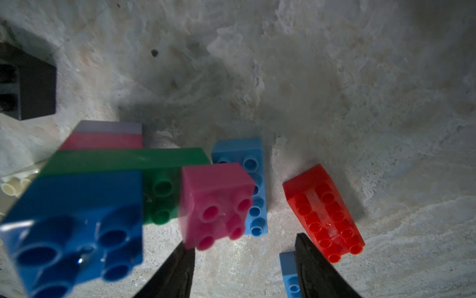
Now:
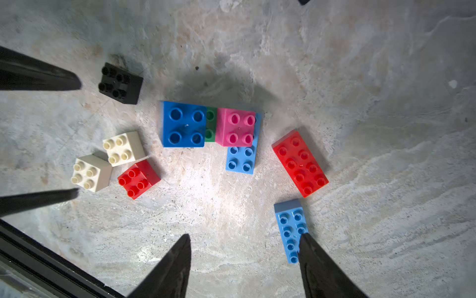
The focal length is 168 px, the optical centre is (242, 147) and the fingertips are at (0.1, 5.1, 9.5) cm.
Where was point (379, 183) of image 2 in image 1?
[428, 234]
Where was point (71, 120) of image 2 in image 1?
out of view
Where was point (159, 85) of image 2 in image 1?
[89, 82]
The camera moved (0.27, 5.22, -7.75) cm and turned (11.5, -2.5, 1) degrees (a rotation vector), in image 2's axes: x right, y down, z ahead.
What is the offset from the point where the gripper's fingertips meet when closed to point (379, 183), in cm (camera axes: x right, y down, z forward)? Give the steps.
Same point in image 1: (428, 234)
Lens distortion: small
With the camera's turn undone = (428, 234) rotated by (-11.5, 2.5, -1) degrees = (476, 285)
Disparity in y = 285 - 183 = 102 px
Pixels from centre = 285 - 147 = 138 px
Depth = (focal length * move down - pixels from centre * move ahead) / disparity = (168 * 5.22 - 138 * (-7.75)) / 102 = (876.96 - (-1069.5)) / 102 = 1946.46 / 102 = 19.1 cm
Right of the camera: about 15.7 cm
Down from the camera: about 3.9 cm
Offset = (right, down, depth) - fingertips = (15.7, 3.9, 19.1) - (0.1, 5.1, 9.5) = (15.6, -1.2, 9.6) cm
Between the fingers? no
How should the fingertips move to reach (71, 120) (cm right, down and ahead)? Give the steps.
Same point in image 1: out of view, so can't triangulate
Estimated depth: about 20.9 cm
Right of the camera: about -21.5 cm
Down from the camera: about -3.0 cm
Offset = (right, down, depth) - fingertips = (-21.5, -3.0, 20.9) - (0.1, 5.1, 9.5) = (-21.6, -8.1, 11.4) cm
Between the fingers? no
